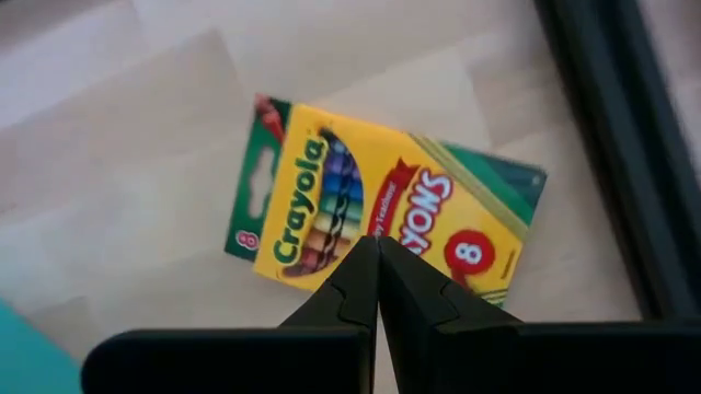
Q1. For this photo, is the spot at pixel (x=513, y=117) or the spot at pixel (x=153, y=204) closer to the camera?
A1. the spot at pixel (x=513, y=117)

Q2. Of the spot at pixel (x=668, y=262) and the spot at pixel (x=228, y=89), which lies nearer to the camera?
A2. the spot at pixel (x=668, y=262)

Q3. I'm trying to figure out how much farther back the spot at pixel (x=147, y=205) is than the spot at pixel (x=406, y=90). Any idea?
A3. 22 mm

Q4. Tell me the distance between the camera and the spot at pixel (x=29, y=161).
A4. 171 mm

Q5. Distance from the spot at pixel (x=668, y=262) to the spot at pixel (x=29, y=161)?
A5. 270 mm

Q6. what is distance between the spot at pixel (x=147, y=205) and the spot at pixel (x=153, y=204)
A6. 3 mm

